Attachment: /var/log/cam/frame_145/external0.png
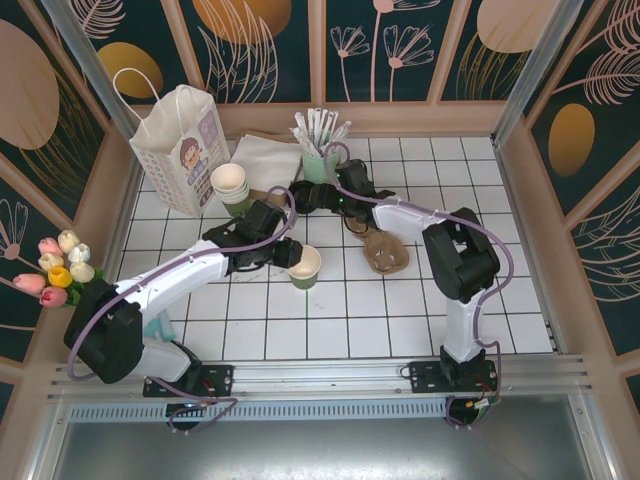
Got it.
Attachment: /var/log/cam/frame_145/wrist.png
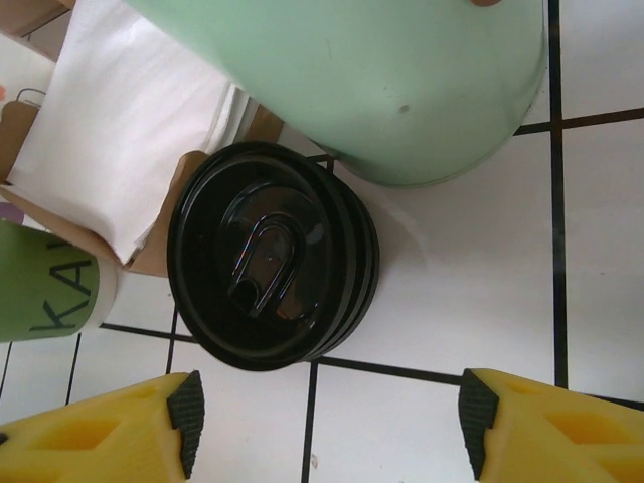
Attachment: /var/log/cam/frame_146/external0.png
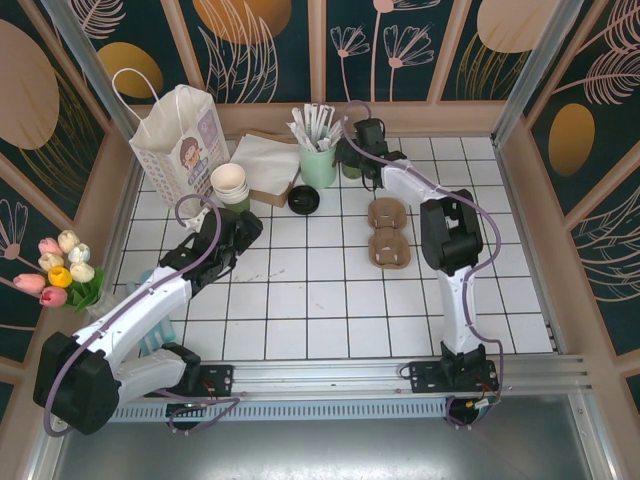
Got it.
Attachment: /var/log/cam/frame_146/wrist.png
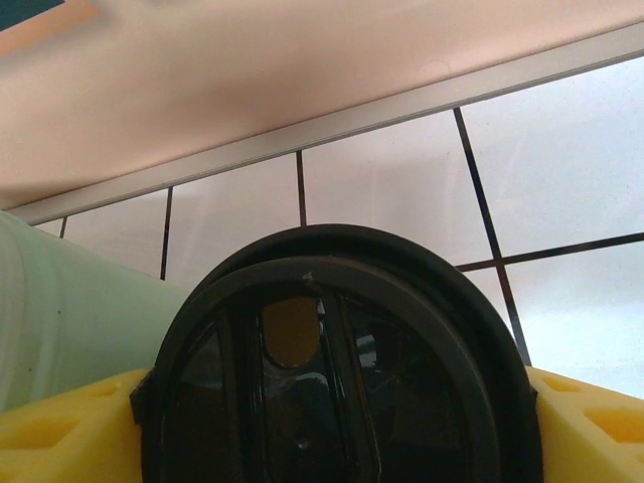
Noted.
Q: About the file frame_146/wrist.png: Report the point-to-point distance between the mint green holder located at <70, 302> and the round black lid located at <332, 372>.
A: ~0.068m.
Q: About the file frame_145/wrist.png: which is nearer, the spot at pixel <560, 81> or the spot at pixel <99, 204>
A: The spot at pixel <560, 81>.
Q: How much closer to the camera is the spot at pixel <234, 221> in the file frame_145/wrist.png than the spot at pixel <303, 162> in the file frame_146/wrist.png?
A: 0.069m.
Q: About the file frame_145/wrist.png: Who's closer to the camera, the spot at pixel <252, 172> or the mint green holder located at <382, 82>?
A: The mint green holder located at <382, 82>.
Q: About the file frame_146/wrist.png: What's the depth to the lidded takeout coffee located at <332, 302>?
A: ~0.078m.
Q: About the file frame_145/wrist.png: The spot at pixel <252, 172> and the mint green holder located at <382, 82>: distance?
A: ~0.076m.
